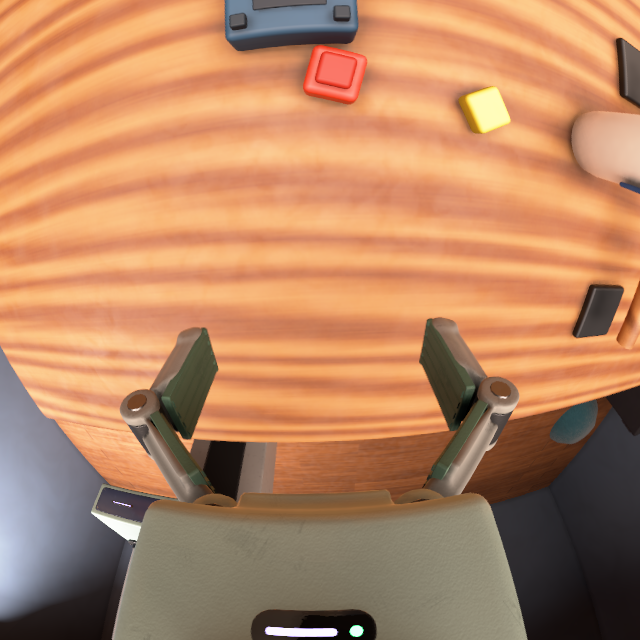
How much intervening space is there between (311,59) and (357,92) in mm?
45

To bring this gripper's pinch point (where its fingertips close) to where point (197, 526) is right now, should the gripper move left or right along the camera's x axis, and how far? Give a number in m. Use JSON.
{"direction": "left", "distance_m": 0.022}

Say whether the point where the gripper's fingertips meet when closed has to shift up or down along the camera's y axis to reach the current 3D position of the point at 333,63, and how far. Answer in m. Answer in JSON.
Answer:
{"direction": "up", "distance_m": 0.198}

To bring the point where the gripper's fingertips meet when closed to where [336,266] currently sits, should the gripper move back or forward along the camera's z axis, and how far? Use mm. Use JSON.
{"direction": "forward", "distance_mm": 160}

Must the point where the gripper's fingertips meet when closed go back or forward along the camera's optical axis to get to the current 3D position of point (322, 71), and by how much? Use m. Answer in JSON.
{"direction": "forward", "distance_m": 0.038}

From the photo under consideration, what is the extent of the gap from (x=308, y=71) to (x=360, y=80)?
40mm

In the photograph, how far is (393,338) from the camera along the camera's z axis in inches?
13.51

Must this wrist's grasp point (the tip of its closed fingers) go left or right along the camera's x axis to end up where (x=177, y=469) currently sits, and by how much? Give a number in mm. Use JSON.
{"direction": "left", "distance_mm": 37}

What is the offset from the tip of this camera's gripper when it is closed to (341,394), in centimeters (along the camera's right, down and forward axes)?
(2.9, 8.5, 25.4)

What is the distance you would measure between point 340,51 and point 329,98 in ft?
0.137

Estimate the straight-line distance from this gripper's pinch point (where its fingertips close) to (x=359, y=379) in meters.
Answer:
0.253

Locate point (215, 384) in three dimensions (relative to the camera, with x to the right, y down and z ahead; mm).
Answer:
(-136, 84, 380)

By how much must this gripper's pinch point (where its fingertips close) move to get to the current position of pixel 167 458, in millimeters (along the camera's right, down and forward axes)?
(-41, 28, -63)

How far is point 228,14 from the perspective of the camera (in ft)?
0.457

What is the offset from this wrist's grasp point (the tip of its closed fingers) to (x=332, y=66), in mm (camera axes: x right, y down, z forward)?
(10, -196, 35)

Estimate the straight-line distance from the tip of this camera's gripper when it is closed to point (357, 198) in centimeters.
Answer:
17.7

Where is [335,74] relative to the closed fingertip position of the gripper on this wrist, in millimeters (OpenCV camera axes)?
(13, -191, 39)

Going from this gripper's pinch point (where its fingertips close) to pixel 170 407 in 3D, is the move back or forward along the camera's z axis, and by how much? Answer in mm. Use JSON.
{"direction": "back", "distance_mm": 41}

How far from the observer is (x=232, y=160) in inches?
9.42

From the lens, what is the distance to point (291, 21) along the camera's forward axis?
0.480 feet
